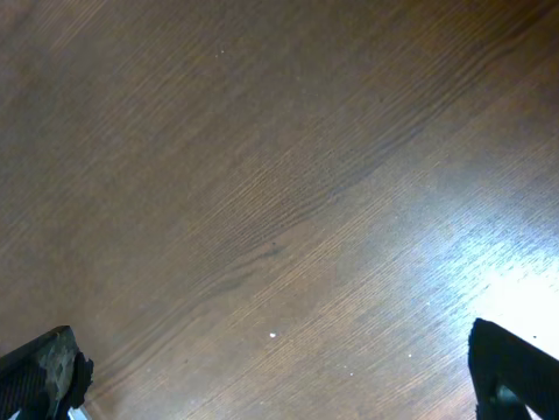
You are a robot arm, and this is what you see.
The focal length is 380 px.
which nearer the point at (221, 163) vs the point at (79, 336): The point at (79, 336).
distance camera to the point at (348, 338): 367 mm.
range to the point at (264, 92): 338 mm.
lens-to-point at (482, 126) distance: 341 mm.
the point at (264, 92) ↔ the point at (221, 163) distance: 75 mm.
